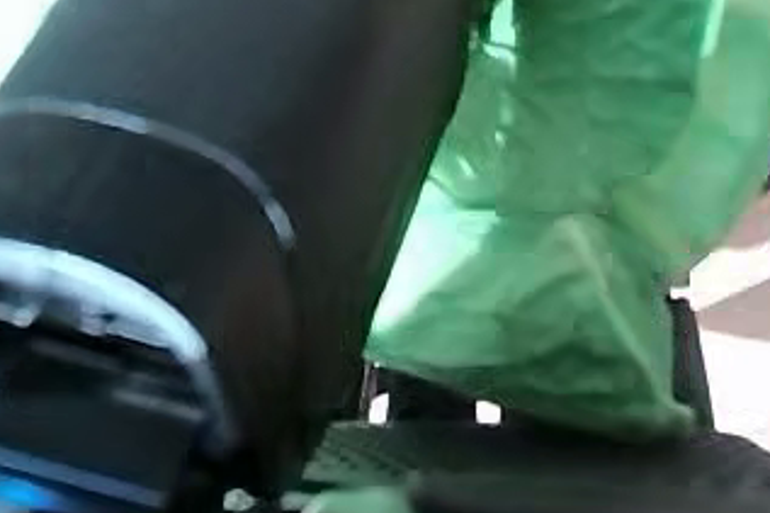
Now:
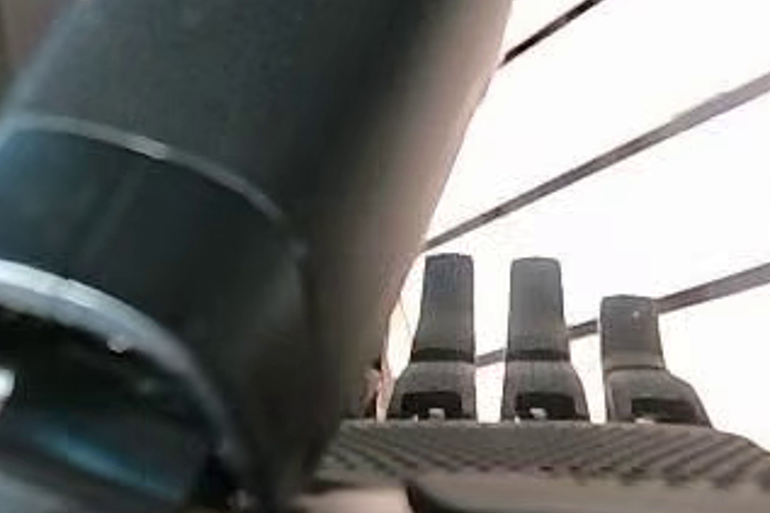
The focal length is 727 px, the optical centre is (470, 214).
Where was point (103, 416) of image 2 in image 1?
on the gripper
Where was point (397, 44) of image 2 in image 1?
on the gripper
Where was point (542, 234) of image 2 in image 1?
hidden
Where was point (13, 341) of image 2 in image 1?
on the gripper
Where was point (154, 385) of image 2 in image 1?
on the gripper
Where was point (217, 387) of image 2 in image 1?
on the gripper
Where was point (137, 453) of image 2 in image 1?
on the gripper
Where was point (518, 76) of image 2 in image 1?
out of view
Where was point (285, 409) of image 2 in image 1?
on the gripper
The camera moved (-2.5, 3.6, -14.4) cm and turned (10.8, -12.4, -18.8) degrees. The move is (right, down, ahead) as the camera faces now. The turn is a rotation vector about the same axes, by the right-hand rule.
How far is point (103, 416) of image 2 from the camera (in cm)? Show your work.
Same point in image 1: it moves with the camera, so can't triangulate
Estimated depth ≈ 5.3 cm
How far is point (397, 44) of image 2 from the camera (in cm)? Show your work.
Same point in image 1: it moves with the camera, so can't triangulate
Estimated depth ≈ 6.3 cm
